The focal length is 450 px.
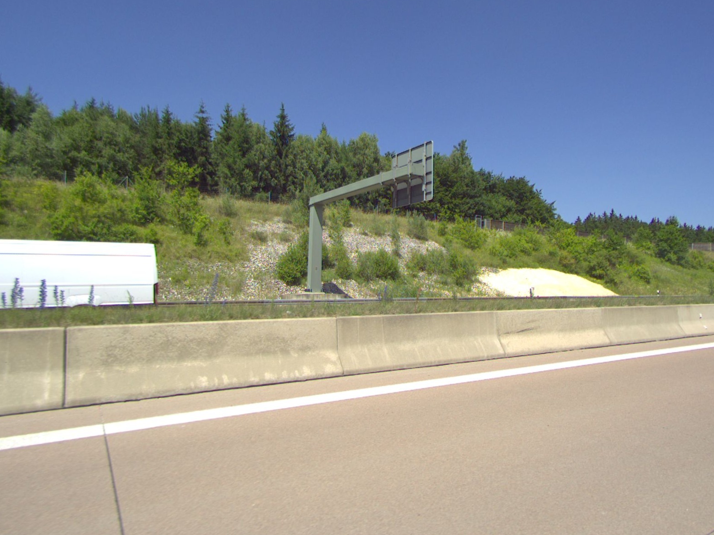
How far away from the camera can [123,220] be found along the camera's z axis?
31296mm

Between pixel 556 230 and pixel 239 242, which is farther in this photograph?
pixel 556 230

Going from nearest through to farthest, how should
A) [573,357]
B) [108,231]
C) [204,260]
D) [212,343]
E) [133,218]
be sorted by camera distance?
1. [212,343]
2. [573,357]
3. [204,260]
4. [108,231]
5. [133,218]

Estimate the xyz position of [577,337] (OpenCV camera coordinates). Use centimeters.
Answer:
(472, 144, 986)

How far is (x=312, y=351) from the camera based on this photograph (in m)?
6.47

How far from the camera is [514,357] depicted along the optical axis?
26.4 feet

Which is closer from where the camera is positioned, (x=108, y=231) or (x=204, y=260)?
(x=204, y=260)

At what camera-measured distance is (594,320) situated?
1048 cm

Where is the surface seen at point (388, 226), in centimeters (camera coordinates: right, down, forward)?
(351, -450, 5193)

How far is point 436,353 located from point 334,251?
111 ft

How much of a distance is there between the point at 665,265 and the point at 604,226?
17.8m

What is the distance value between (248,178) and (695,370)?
61.7 meters

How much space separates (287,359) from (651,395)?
466 centimetres

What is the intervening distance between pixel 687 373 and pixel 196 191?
140 ft

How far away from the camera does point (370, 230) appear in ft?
166

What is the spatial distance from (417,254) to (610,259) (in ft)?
119

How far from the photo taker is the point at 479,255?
50963 millimetres

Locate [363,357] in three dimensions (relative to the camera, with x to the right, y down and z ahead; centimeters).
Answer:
(9, 131, 681)

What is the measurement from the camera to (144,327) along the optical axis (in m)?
5.28

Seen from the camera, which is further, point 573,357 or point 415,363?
point 573,357

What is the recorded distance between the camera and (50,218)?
28.2 metres

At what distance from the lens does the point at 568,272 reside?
5546 cm

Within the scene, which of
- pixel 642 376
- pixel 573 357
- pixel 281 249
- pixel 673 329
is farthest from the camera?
pixel 281 249
